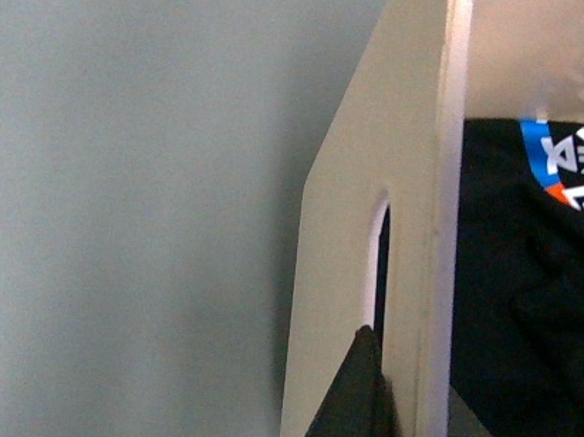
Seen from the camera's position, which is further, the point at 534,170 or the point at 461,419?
the point at 534,170

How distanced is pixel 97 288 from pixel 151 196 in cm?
6.6

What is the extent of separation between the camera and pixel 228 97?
0.391m

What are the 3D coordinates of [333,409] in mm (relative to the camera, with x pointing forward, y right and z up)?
(74, 5, -25)

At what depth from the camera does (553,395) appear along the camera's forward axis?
0.259m

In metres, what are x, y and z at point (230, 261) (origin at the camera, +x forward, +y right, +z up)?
(0.357, -0.038, -0.027)

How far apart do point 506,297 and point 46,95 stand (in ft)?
1.027

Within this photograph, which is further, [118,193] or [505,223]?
[118,193]

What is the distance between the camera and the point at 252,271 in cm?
35.7

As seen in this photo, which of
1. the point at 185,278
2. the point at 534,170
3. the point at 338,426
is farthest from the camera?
the point at 185,278

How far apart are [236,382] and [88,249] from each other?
12.2 centimetres

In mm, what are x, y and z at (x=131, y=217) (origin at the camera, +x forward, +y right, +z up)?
(360, -100, 0)

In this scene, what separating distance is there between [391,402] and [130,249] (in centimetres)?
29.7

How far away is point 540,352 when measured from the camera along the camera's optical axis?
0.269 m

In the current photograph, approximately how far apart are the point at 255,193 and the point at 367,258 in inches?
9.92

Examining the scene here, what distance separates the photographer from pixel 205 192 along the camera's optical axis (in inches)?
14.53

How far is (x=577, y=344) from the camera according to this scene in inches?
10.37

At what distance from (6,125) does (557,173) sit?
13.24 inches

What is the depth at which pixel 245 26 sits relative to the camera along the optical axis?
1.341 ft

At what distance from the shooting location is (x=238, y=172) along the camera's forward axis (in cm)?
37.5

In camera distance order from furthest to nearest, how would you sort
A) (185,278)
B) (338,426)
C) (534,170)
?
(185,278) > (534,170) > (338,426)

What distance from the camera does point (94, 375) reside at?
1.089 ft

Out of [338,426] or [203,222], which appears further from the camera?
[203,222]
